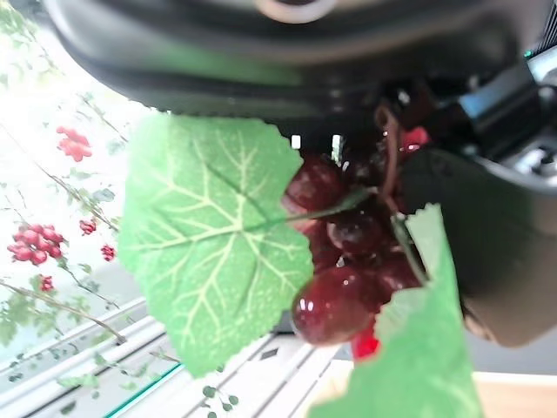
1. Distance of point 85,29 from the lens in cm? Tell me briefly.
Roughly 4.7 centimeters from the viewpoint.
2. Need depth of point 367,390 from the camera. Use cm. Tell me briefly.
It's 5.8 centimeters away.
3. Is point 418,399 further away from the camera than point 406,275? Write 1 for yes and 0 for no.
0
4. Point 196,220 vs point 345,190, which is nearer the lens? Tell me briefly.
Point 196,220 is the nearer one.
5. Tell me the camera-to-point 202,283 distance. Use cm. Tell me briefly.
Estimated at 7.5 centimeters.
